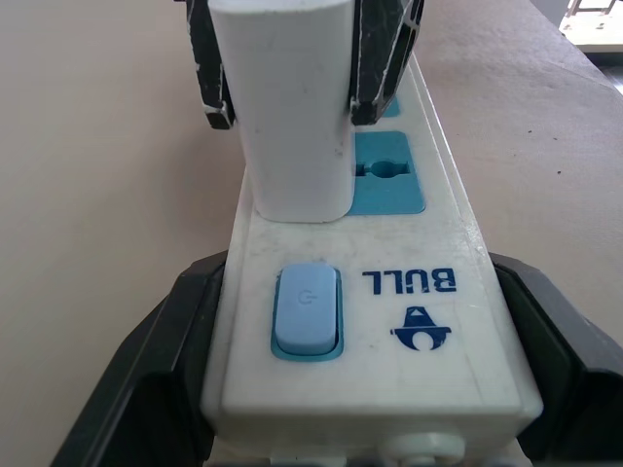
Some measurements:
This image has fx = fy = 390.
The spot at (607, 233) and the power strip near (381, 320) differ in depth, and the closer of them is the power strip near (381, 320).
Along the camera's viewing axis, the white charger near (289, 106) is 6.6 centimetres out.
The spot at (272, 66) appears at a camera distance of 6.3 centimetres.
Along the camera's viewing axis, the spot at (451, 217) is 8.8 centimetres out.
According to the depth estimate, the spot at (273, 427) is 6.6 centimetres from the camera.
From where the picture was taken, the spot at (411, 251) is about 8.2 centimetres away.
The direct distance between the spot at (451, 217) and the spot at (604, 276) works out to 7.2 centimetres.
